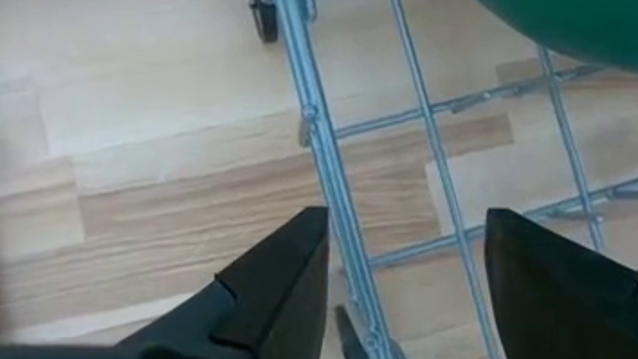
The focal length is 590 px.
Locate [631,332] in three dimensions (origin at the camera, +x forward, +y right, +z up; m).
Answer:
(0.061, 0.033, -0.016)

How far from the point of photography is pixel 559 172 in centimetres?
31.1

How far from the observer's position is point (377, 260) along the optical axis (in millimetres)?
296

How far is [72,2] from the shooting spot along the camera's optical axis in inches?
11.55

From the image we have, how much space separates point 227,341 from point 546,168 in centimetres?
28.4

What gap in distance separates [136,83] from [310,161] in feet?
0.316

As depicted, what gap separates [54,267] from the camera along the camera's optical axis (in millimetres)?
293

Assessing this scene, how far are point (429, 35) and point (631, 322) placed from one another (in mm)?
261

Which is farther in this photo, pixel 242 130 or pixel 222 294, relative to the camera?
pixel 242 130

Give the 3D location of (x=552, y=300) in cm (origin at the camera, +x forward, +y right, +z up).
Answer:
(7.6, 3.1, -1.6)

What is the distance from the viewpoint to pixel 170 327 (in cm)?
6.4

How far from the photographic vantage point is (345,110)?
0.989 ft

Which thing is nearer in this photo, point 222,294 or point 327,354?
point 222,294

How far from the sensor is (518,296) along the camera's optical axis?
8.8 centimetres

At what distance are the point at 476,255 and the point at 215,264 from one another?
0.134m

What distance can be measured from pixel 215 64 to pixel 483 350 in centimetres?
20.3

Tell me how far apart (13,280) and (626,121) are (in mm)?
329

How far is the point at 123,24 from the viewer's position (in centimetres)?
29.5

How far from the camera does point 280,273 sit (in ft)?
0.252

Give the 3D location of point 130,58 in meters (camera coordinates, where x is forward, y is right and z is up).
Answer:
(0.295, -0.094, 0.061)

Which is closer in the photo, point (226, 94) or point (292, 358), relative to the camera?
point (292, 358)
